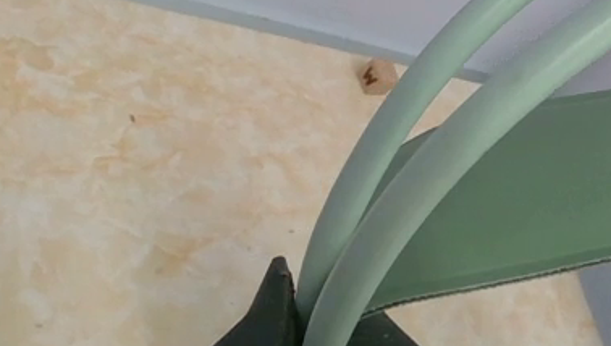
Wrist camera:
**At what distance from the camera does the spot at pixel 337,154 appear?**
I'd say 719 mm.

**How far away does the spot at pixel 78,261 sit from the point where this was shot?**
Roughly 514 mm from the viewpoint.

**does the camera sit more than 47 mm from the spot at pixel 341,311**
Yes

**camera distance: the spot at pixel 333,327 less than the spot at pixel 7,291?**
Yes

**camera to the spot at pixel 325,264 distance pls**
About 101 mm.

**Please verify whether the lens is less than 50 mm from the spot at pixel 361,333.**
No

